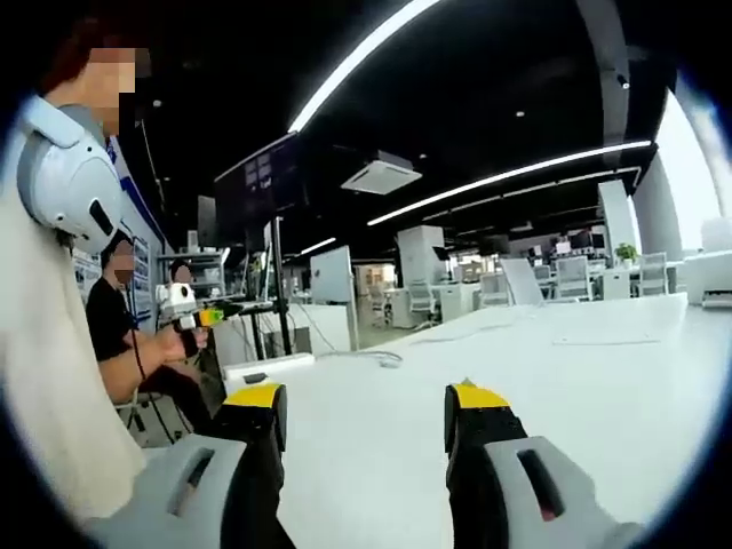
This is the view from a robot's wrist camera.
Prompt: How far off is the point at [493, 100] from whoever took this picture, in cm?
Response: It's 192.7 cm away.

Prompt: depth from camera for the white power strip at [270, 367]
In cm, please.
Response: The depth is 49.6 cm.

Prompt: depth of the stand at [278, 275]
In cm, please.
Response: Looks like 107.2 cm.

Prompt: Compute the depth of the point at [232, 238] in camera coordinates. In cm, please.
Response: The depth is 129.4 cm.

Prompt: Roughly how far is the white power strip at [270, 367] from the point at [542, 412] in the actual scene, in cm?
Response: 52.7 cm

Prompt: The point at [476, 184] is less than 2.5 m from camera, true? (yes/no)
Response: No.

